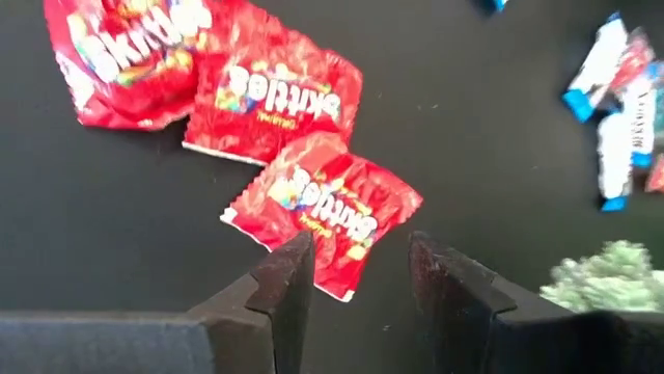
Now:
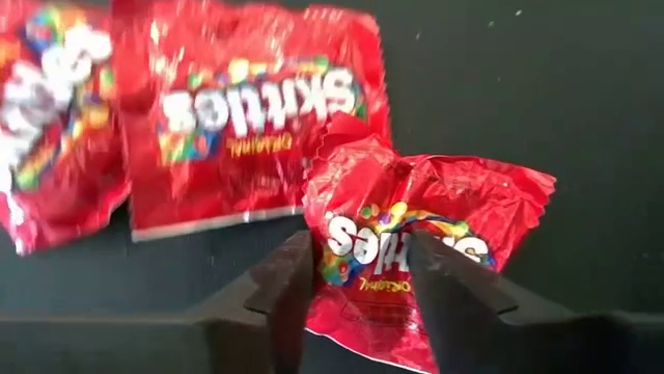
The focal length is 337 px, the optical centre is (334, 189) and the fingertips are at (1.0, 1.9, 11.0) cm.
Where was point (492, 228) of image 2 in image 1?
[382, 215]
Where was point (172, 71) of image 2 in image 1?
[243, 53]
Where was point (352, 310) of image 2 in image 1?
[290, 230]
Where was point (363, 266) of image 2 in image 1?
[306, 206]
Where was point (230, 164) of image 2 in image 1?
[255, 124]
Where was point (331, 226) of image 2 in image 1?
[295, 173]
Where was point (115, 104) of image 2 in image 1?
[203, 57]
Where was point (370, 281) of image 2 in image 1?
[308, 218]
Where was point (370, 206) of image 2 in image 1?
[322, 172]
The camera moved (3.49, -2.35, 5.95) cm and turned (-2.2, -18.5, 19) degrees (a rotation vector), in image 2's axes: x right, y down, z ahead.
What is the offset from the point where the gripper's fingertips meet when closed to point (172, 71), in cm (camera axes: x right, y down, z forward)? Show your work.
Same point in image 1: (243, 53)
Lens distortion: small
Without the rotation = (243, 53) rotated by (2.2, 18.5, -19) degrees = (312, 64)
Parallax in x = 312 - 172 = 140 px
Pixels from centre = 312 - 334 = -22 px
Depth = (focal length * move right - pixels from centre * move ahead) / parallax = (337 * 3.49 - (-22) * 5.95) / 140 = (1176.13 - (-130.9)) / 140 = 1307.03 / 140 = 9.3 cm
Right of the camera = (x - centre x) * depth / focal length = (172 - 334) * 9.3 / 337 = -4.5 cm
Down from the camera = (y - centre y) * depth / focal length = (71 - 189) * 9.3 / 337 = -3.3 cm
Offset = (right, down, depth) - fingertips = (-4.5, -3.3, 9.3) - (1.0, 1.9, 11.0) = (-5.5, -5.2, -1.7) cm
Would closing now pinch that exact spot? no
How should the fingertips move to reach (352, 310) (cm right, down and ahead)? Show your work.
Same point in image 1: (290, 230)
Lens distortion: small
Without the rotation = (290, 230) rotated by (2.2, 18.5, -19) degrees = (412, 212)
Parallax in y = 212 - 310 = -98 px
Pixels from centre = 212 - 189 = 23 px
Depth = (focal length * move down - pixels from centre * move ahead) / parallax = (337 * (-2.35) - 23 * 5.95) / (-98) = (-791.95 - 136.85) / (-98) = -928.8 / (-98) = 9.5 cm
Right of the camera = (x - centre x) * depth / focal length = (352 - 334) * 9.5 / 337 = 0.5 cm
Down from the camera = (y - centre y) * depth / focal length = (310 - 189) * 9.5 / 337 = 3.4 cm
Offset = (right, down, depth) - fingertips = (0.5, 3.4, 9.5) - (1.0, 1.9, 11.0) = (-0.5, 1.5, -1.5) cm
Would closing now pinch that exact spot? yes
